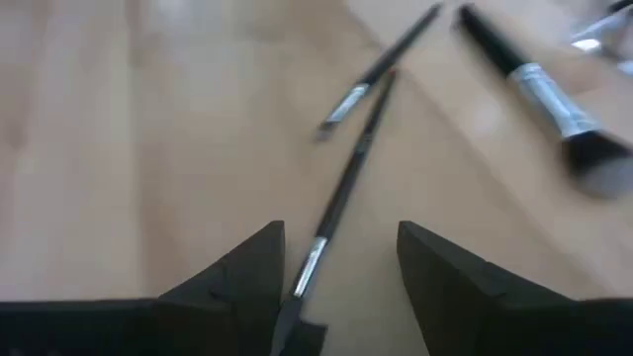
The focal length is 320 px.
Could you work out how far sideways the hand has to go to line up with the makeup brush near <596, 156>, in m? 0.106 meters right.
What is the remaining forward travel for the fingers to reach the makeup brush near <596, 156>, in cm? I'd say 3.0 centimeters.
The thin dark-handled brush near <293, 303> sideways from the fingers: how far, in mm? Close to 17 millimeters left.
